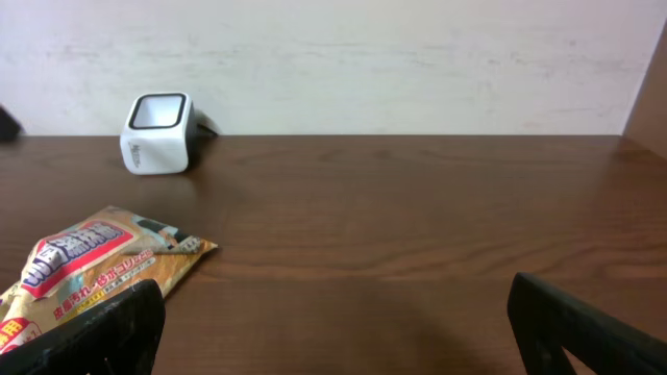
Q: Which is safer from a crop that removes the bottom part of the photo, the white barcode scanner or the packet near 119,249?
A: the white barcode scanner
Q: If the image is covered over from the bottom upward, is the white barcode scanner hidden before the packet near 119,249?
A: no
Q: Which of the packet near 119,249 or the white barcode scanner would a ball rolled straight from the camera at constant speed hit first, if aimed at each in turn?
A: the packet
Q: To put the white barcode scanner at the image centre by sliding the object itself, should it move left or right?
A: right
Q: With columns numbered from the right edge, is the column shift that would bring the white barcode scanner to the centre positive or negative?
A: negative
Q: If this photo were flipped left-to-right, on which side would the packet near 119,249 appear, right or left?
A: right
